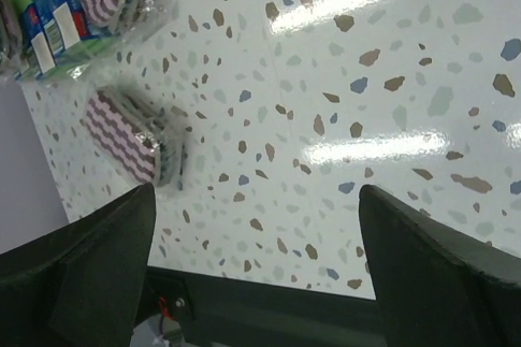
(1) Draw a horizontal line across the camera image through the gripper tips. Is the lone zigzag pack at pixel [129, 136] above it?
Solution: yes
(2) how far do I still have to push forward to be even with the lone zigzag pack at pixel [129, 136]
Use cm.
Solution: 25.6 cm
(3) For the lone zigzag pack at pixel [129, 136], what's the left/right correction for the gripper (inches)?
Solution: 6.3 in to the left
